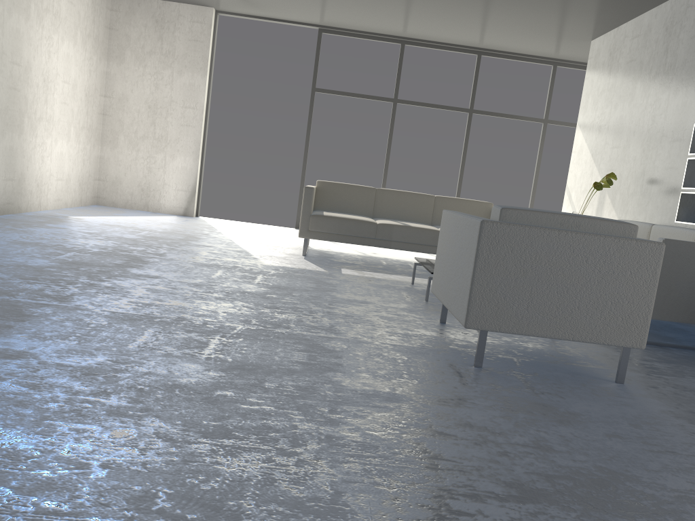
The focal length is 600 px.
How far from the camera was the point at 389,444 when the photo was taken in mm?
1594

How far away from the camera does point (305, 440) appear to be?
1.55m

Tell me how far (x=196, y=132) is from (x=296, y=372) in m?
5.82

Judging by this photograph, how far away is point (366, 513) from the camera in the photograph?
4.09ft

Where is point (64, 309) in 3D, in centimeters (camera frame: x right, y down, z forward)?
(-118, 20, 251)

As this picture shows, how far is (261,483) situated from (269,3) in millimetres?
6295

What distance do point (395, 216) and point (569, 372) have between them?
3354 mm

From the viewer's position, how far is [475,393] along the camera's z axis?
83.0 inches

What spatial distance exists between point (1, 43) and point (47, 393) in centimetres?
442

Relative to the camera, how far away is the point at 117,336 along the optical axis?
2.22 metres

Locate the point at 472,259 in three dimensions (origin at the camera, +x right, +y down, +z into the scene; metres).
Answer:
(0.50, 0.00, 2.39)

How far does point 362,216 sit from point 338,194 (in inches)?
16.5

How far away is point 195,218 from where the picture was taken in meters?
7.37

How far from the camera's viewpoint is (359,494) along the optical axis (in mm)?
1320

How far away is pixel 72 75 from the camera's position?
632 cm

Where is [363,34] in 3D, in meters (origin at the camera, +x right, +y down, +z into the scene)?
(0.19, -2.77, 7.35)

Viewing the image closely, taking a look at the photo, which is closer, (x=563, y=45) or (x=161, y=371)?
(x=161, y=371)

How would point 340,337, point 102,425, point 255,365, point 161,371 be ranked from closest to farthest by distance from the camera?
point 102,425, point 161,371, point 255,365, point 340,337

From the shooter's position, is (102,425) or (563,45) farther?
(563,45)

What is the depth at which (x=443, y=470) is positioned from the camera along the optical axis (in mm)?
1485

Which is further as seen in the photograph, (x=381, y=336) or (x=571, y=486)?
(x=381, y=336)

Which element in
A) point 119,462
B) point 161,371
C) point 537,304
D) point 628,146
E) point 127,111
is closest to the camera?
point 119,462

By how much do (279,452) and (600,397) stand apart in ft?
4.42
